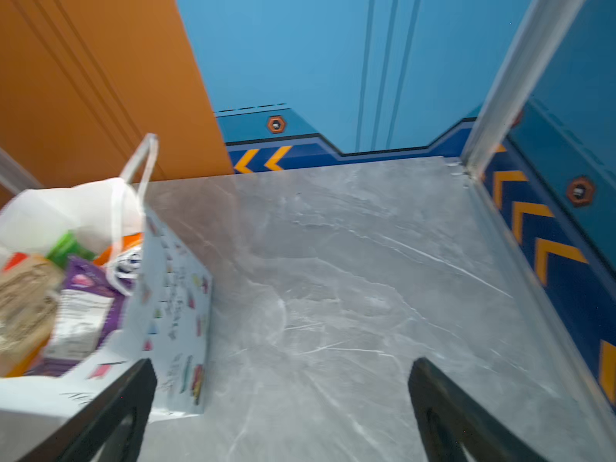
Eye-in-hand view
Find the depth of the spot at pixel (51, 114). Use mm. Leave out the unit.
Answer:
531
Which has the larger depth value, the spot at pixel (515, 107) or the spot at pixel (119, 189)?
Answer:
spot at pixel (515, 107)
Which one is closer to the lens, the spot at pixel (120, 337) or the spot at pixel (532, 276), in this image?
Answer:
spot at pixel (120, 337)
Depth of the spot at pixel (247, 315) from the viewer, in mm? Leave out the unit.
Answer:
455
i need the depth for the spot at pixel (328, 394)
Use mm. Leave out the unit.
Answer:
387
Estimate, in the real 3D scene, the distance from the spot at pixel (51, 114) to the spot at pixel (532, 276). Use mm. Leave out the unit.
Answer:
1044
